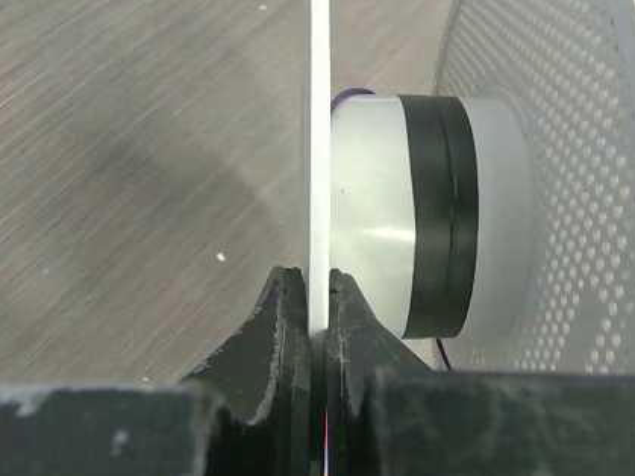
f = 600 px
Operator: Which sits closer to the camera, the spot at pixel (x=3, y=208) or the spot at pixel (x=619, y=329), in this frame?
Robot: spot at pixel (x=619, y=329)
Operator: How far away does the spot at pixel (x=500, y=126) sit from the point where this was shot? Measure in mm. Leave out the unit.
Robot: 181
Operator: Checking: how far is the spot at pixel (x=70, y=369) from my camera right now? Measure in mm. Leave out the unit.
Robot: 313
Operator: From the camera, how far is the spot at pixel (x=97, y=9)? Measure in mm. Leave out the unit.
Robot: 345
Operator: Need to know the nearer one: the spot at pixel (x=596, y=0) or the spot at pixel (x=378, y=64).
Robot: spot at pixel (x=596, y=0)
Operator: What's the 3D distance the spot at pixel (x=97, y=9) to the spot at pixel (x=619, y=329)? Measure in mm. Leave out the unit.
Robot: 331
